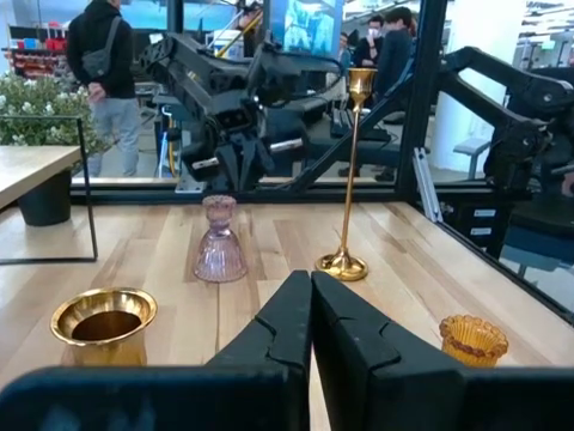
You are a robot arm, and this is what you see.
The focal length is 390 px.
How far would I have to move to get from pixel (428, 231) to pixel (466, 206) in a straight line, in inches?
8.4
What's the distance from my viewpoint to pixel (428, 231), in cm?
64.0
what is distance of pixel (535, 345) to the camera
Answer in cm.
37.4
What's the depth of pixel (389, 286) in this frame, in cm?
46.6
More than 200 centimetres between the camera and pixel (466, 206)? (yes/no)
no
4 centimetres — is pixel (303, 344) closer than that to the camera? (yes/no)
no
